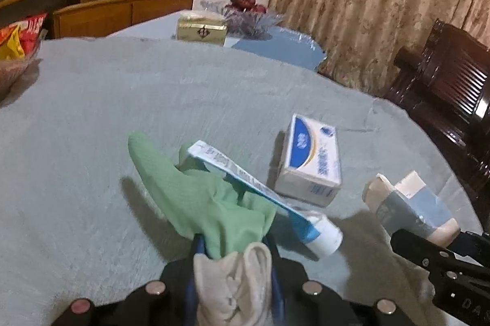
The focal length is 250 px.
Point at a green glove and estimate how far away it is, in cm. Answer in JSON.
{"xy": [208, 203], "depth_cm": 12.8}
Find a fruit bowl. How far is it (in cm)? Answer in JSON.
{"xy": [249, 12], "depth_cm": 57.5}
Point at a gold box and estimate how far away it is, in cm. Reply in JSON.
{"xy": [201, 29], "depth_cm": 50.0}
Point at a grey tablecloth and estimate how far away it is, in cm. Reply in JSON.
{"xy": [29, 158], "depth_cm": 21.1}
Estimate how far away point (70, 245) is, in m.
0.16
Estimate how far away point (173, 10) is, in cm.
112.3
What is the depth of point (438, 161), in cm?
32.6
